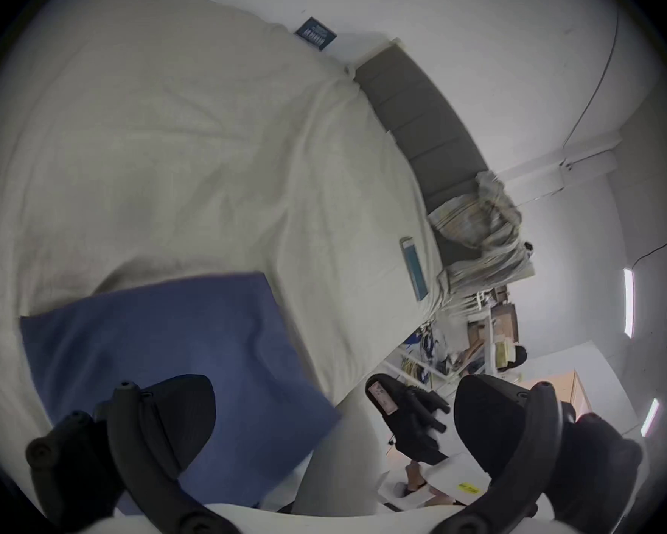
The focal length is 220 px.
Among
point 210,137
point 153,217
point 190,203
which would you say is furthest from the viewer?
point 210,137

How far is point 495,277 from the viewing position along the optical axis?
0.57 meters

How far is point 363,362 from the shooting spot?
30.7 centimetres

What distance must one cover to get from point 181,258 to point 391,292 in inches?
14.60

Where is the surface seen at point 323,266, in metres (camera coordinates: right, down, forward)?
(-0.013, -0.001, 0.293)

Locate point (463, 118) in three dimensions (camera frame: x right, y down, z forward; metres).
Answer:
(1.208, -1.386, 1.463)

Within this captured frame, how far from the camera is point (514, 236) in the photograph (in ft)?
1.64

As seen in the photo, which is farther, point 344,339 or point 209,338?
point 344,339

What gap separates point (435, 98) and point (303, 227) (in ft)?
2.64

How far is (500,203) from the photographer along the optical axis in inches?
20.09

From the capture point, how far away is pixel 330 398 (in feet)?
0.78

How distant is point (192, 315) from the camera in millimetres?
143

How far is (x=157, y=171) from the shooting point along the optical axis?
148 mm

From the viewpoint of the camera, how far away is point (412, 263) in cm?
53.3

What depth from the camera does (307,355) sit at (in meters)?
0.23

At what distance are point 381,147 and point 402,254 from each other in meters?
0.36

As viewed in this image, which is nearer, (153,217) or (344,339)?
(153,217)

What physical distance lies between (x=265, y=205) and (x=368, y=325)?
238mm

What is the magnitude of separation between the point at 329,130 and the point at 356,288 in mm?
335

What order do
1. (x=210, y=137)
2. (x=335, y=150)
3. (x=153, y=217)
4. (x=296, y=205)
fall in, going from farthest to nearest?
(x=335, y=150) → (x=296, y=205) → (x=210, y=137) → (x=153, y=217)

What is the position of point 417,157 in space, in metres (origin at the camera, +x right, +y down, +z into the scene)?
(0.307, -0.403, 0.691)

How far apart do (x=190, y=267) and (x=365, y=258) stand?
0.28 m
